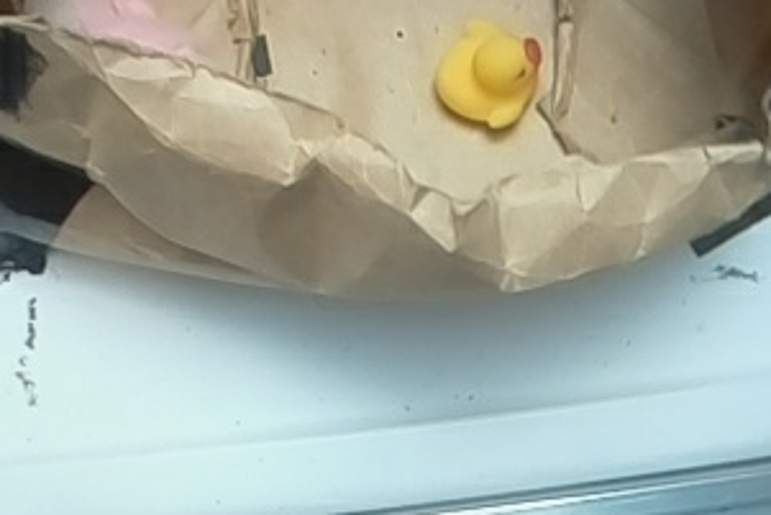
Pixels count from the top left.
- Planning a pinch grasp: is the duck at x=490, y=70 narrower than the 3 inches finger gap? Return a boolean.
= True
- Report the depth value at the duck at x=490, y=70. Measure in inches. Round it. Number only.
= 11
